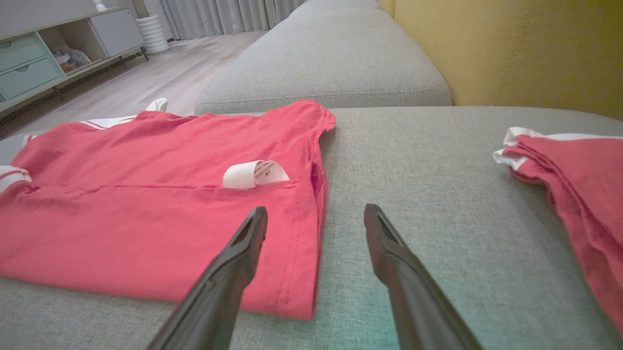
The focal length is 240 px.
In this photo, of the spot at pixel 441,151 and the yellow backrest located at 510,48, the one closer to the camera is the spot at pixel 441,151.
The camera is separated from the spot at pixel 336,128 by 26.2 cm.
Seen from the camera, the spot at pixel 181,230 lies further off than the hem located at 302,252 by about 2.9 cm.
The spot at pixel 454,247 is at a depth of 14.1 cm.
The Euclidean distance from the hem located at 302,252 to the yellow backrest located at 510,48 measures 44.6 cm.
A straight line from the spot at pixel 454,247 to the spot at pixel 42,219 would be 30.2 cm long.
The spot at pixel 333,262 appears at a camera distance of 14.1 cm.
